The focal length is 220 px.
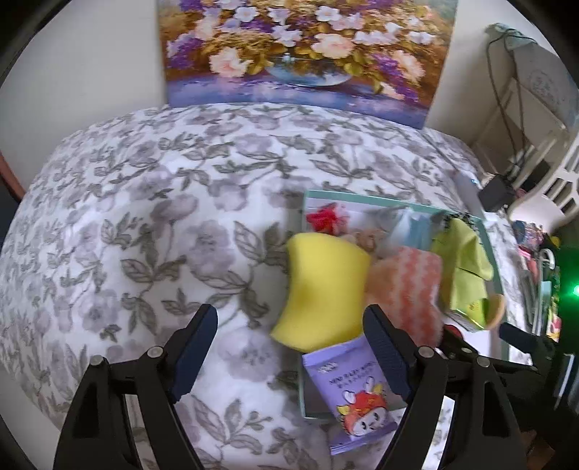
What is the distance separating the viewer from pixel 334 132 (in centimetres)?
35.2

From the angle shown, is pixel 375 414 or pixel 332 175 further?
pixel 332 175

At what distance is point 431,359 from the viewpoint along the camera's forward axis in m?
0.067

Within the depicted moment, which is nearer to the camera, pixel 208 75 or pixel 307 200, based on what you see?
pixel 307 200

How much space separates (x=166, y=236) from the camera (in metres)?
0.245

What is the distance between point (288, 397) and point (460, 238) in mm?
228

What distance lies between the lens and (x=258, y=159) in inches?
12.01

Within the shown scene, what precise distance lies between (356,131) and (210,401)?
456mm

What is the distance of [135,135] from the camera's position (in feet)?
1.134

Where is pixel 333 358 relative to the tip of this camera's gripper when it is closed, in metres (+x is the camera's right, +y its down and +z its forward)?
(0.032, 0.043, 0.011)

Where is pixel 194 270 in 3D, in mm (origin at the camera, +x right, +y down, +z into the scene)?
(-104, 24, 229)

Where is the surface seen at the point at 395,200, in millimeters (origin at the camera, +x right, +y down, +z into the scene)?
(134, -60, 252)

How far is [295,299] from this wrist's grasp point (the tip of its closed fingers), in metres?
0.031

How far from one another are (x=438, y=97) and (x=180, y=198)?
0.613 m

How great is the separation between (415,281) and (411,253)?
31mm

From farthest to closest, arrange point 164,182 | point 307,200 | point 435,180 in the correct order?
point 435,180 → point 164,182 → point 307,200

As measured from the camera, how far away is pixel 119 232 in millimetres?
243

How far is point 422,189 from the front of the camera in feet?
1.023

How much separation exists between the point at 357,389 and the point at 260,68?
1.687 feet

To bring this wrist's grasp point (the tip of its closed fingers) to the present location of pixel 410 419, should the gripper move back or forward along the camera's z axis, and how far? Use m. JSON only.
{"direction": "back", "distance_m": 0.087}

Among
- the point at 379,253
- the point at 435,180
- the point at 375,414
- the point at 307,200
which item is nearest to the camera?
the point at 375,414

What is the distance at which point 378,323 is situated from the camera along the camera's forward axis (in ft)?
0.314

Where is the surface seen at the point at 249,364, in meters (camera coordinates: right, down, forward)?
(-0.038, 0.112, 0.190)

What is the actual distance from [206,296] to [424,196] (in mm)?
345

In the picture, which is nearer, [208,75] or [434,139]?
[208,75]

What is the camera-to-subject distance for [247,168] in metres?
0.299

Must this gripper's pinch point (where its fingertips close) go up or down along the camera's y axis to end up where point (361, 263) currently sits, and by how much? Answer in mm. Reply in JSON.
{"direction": "up", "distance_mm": 22}
